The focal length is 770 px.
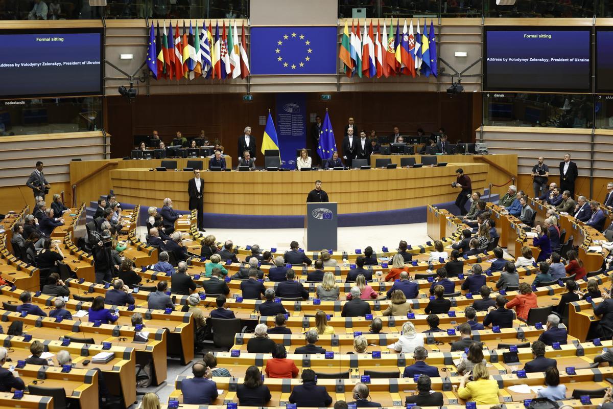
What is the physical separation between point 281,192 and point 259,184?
2.19 feet

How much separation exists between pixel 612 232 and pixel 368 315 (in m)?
7.70

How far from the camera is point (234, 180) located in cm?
2155

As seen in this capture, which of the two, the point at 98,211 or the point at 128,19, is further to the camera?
the point at 128,19

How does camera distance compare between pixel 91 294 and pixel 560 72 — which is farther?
pixel 560 72

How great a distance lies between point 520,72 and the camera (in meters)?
24.8

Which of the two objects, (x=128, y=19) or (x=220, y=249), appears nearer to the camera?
(x=220, y=249)

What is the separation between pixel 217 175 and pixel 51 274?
352 inches

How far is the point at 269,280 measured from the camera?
14102mm

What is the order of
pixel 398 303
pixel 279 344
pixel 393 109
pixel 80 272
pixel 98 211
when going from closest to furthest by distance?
pixel 279 344 < pixel 398 303 < pixel 80 272 < pixel 98 211 < pixel 393 109

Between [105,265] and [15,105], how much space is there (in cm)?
923

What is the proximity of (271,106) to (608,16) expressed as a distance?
1183 centimetres

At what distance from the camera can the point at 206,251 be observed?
52.9 ft

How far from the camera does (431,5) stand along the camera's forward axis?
84.3ft

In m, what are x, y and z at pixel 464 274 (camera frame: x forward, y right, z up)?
(14.49, 2.97, -1.32)

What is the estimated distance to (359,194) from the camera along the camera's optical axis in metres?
22.0

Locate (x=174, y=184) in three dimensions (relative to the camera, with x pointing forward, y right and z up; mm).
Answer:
(21766, -3728, 557)

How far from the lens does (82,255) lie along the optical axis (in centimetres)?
1585

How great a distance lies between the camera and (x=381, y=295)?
13.2 meters

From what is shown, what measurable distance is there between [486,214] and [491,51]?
9.28 metres

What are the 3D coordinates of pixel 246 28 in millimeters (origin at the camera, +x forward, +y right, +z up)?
(25078, -1960, 5746)

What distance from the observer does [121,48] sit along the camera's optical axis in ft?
80.3

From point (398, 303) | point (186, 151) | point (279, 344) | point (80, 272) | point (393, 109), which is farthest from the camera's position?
point (393, 109)
